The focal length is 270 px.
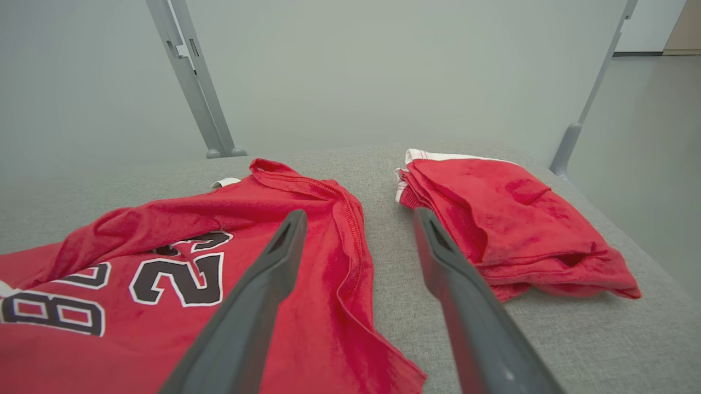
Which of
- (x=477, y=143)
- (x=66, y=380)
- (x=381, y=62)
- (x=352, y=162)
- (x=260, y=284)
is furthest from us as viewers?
(x=381, y=62)

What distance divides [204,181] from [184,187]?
0.082 ft

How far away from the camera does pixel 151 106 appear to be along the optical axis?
0.65 m

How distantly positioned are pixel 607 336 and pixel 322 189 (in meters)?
0.25

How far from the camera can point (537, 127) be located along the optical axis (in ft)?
2.44

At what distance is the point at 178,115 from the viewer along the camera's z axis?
67.0cm

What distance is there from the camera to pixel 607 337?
0.18 m

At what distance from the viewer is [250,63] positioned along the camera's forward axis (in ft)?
1.99

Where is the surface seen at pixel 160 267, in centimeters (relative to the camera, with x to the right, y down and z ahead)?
(-16.2, 6.1, 22.7)

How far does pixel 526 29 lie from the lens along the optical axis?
594 mm

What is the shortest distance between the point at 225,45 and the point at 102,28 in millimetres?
258

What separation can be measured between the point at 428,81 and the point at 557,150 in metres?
0.47

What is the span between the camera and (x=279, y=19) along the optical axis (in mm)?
559

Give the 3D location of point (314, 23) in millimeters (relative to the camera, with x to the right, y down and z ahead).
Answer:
(-75, -368, 568)

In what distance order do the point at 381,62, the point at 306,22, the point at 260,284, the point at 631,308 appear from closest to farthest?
the point at 260,284 < the point at 631,308 < the point at 306,22 < the point at 381,62

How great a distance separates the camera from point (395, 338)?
185 mm

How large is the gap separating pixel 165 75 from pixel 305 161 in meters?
0.48

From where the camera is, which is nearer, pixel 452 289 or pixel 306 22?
pixel 452 289

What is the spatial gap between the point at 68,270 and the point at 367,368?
0.25 metres

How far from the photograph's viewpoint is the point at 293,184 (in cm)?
29.5

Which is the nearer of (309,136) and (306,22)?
(306,22)

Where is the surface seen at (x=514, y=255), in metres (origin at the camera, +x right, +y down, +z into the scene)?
(0.112, 0.040, 0.182)
